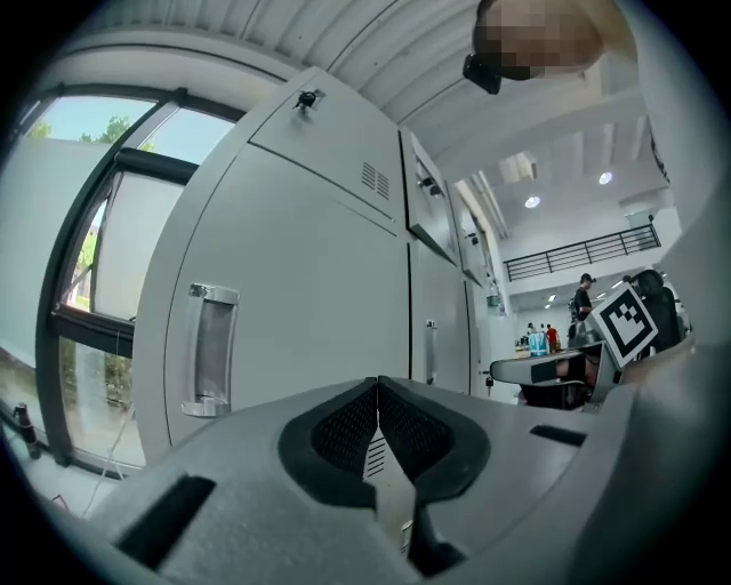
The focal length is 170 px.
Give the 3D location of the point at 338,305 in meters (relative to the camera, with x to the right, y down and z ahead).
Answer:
(-0.034, 0.015, 0.194)

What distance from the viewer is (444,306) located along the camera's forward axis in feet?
1.189

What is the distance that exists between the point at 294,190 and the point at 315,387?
0.222 metres

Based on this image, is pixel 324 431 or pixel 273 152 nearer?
pixel 324 431

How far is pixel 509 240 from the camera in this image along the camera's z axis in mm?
4836

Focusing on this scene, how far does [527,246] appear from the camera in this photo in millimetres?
4379

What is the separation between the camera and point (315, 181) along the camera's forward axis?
0.200 m

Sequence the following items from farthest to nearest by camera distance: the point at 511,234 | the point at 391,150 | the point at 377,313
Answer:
the point at 511,234 → the point at 391,150 → the point at 377,313

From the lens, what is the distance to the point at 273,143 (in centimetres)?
16.4

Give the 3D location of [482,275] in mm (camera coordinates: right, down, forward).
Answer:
(505, -73, 682)

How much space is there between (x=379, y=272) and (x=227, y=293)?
0.616 feet

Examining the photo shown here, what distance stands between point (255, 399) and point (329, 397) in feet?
0.315

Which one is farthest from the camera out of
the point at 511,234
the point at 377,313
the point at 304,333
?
the point at 511,234

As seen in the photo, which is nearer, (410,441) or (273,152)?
(410,441)

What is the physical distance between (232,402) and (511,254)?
6.939 m

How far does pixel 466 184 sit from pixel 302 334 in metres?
4.985

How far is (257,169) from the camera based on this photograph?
0.491 feet

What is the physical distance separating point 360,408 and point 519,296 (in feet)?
21.960

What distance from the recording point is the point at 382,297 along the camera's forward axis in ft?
0.799

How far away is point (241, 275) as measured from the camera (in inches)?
5.21

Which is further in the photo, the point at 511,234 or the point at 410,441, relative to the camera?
the point at 511,234

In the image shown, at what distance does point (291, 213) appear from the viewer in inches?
6.82

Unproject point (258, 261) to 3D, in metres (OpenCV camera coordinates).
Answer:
(-0.103, -0.029, 0.144)
